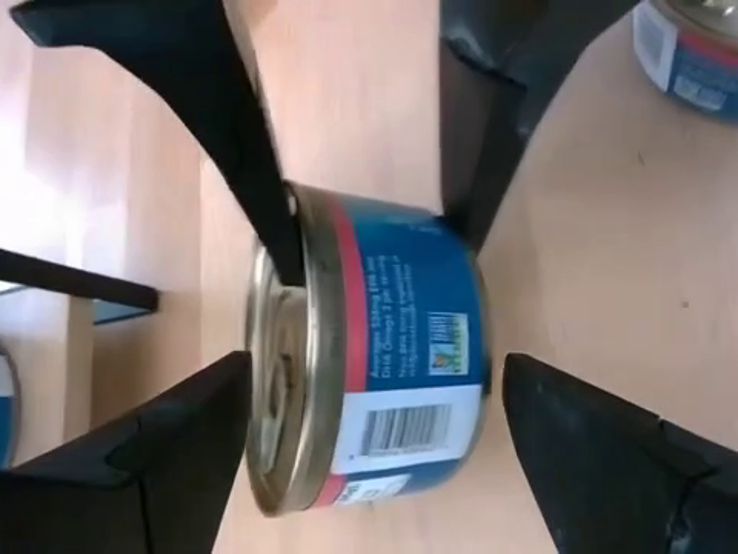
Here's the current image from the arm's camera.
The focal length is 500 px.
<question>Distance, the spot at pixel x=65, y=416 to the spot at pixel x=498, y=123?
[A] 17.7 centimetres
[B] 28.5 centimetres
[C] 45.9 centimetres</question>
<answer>[A]</answer>
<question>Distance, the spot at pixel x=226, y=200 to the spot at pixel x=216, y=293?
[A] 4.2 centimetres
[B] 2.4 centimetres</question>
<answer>[A]</answer>
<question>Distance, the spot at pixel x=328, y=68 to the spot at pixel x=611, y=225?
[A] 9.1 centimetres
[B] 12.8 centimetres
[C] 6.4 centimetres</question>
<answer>[B]</answer>
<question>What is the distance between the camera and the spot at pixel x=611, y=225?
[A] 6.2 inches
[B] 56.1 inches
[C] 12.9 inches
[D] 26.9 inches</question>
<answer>[A]</answer>
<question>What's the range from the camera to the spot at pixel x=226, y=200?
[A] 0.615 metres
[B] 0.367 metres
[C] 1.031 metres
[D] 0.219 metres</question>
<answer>[D]</answer>
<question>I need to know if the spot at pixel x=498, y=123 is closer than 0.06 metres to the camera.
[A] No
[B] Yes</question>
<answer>[A]</answer>
